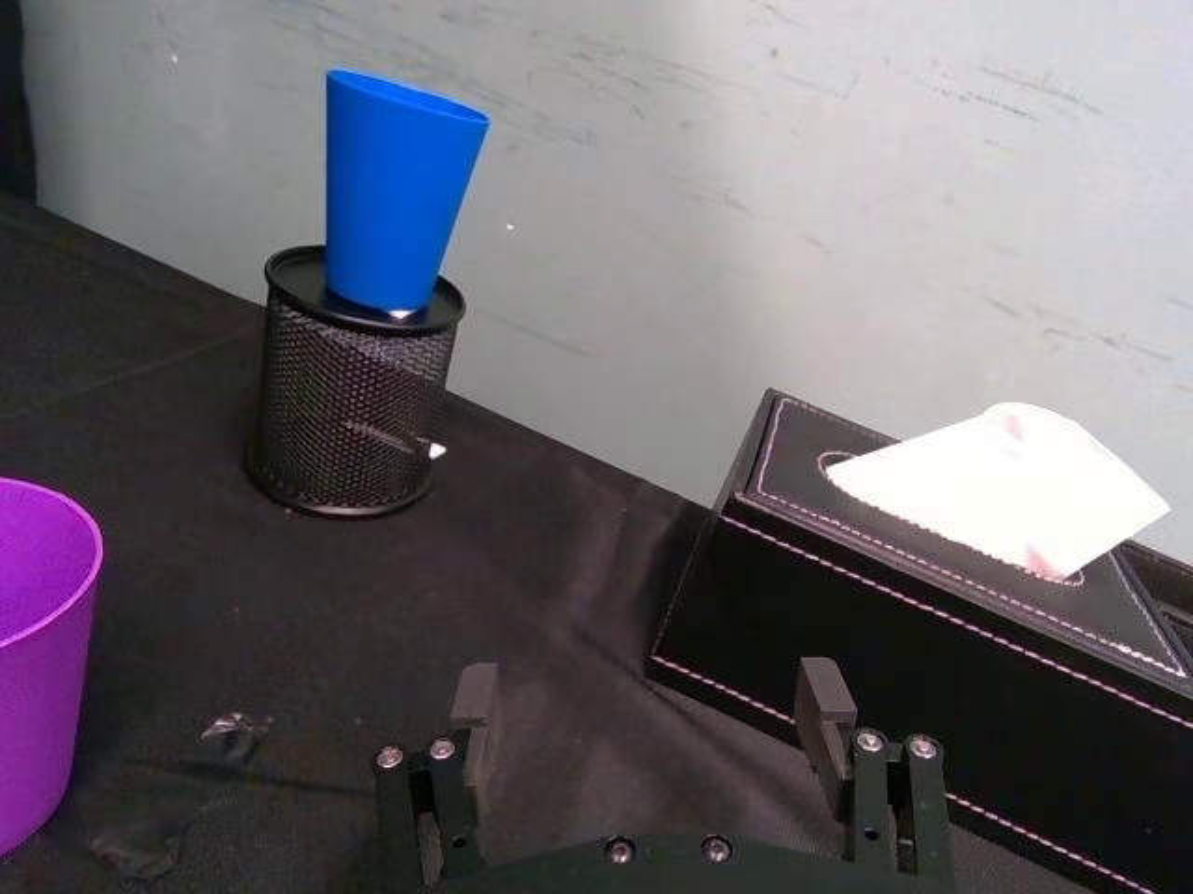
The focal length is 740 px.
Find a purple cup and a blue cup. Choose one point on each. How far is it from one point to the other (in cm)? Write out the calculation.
Purple cup: pixel (51, 544), depth: about 18.4 cm
Blue cup: pixel (403, 144), depth: about 26.3 cm
Difference across the image: about 15.1 cm
Depth difference = 26.3 - 18.4 = 7.9 cm
Distance = sqrt(difference across the image^2 + depth difference^2) = sqrt(15.1^2 + 7.9^2) = 17.0 cm
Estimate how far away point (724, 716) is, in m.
0.297
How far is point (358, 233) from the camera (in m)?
0.284
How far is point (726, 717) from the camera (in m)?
0.297
